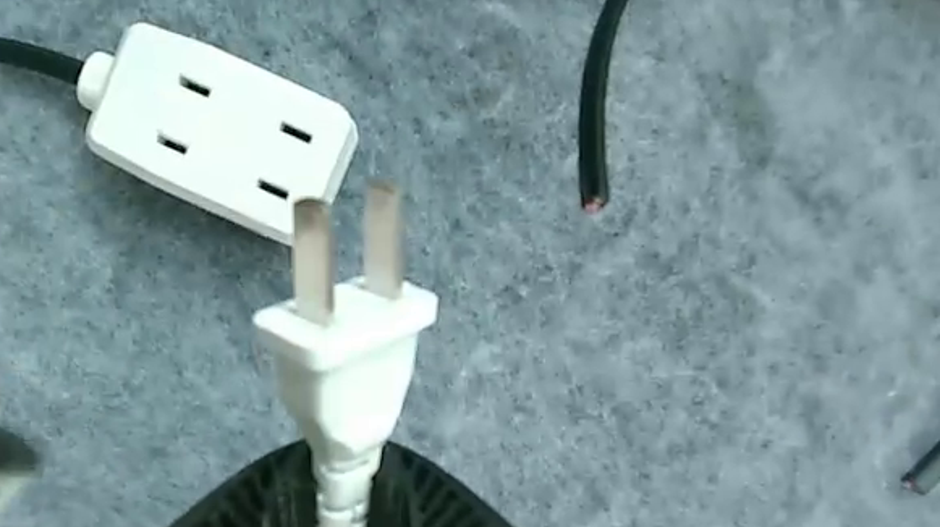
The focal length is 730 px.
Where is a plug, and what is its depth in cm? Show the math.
Position in the image: (207, 126)
Edge pixels: (83, 69), (339, 187)
Size in the image = √((339 - 83)² + (187 - 69)²) = 282 px
True size ≈ 6.2 cm
Distance from the camera = focal length × true size / size in the image = 730 × 6.2 / 282 = 16.0 cm
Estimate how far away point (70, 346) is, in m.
0.179
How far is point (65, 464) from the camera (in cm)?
18.3
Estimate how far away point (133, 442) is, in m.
0.185
